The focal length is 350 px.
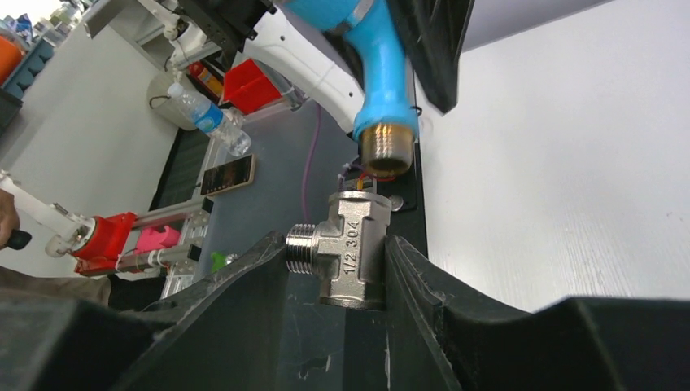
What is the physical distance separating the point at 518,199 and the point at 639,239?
14.2 centimetres

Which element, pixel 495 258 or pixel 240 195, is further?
pixel 240 195

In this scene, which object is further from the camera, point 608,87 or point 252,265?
point 608,87

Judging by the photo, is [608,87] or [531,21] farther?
[531,21]

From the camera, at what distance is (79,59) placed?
216.8cm

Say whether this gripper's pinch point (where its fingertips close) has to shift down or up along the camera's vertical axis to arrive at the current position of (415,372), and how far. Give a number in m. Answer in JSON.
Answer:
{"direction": "down", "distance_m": 0.026}

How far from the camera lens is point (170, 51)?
2.615 metres

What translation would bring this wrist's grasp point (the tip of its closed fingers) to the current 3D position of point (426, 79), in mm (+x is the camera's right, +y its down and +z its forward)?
(40, -69, 5)

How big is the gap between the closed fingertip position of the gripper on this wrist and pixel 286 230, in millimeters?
549

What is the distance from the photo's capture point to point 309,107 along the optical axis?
0.845 m

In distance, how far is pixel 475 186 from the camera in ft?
1.796

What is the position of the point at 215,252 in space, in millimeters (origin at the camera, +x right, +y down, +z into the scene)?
(-272, 125, 751)

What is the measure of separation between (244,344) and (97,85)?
9.067ft

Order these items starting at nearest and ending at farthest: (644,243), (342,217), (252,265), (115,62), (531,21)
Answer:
(252,265) < (342,217) < (644,243) < (531,21) < (115,62)

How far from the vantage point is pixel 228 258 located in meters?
0.694

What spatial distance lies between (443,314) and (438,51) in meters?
0.125

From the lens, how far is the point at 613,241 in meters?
0.424

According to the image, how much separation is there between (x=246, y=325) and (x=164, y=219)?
0.901 meters

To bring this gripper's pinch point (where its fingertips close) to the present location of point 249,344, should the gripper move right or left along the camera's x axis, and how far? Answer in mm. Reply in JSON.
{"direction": "left", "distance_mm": 19}

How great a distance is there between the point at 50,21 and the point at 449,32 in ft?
9.366

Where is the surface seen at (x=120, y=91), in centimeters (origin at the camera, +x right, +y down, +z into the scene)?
(-151.0, -69.6, 237.0)

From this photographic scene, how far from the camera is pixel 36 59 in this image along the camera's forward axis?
6.471 ft

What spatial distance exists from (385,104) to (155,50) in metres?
2.998

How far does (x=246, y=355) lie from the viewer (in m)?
0.080

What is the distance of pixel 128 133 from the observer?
2.368 m

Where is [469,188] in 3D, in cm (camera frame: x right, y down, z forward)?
(19.9, -0.8, 55.0)

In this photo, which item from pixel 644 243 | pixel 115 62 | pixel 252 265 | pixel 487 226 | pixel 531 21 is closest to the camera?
pixel 252 265
